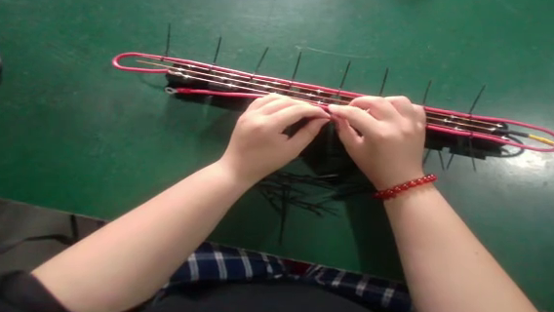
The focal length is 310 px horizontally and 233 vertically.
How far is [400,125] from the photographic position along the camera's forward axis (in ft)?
0.953

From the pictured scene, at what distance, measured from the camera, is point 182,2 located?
425 mm

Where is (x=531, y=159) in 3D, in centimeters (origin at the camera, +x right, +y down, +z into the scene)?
(30.3, 0.7, 35.3)

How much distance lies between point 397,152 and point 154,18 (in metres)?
0.408

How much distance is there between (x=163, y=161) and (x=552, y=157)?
0.461 meters

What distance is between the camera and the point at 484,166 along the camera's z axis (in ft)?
1.164

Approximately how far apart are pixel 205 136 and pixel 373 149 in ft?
0.673

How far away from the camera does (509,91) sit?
0.370 m

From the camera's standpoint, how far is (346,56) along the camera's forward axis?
1.278ft

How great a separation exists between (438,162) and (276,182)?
192 mm

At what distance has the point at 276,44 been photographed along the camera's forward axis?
15.82 inches

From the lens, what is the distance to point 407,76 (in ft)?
1.244

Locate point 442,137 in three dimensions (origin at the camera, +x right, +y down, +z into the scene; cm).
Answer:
(19.9, -2.9, 36.0)

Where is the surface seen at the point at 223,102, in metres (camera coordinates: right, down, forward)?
(-0.068, -0.091, 0.397)

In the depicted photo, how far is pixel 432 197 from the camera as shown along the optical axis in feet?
0.986

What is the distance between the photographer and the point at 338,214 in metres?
0.364
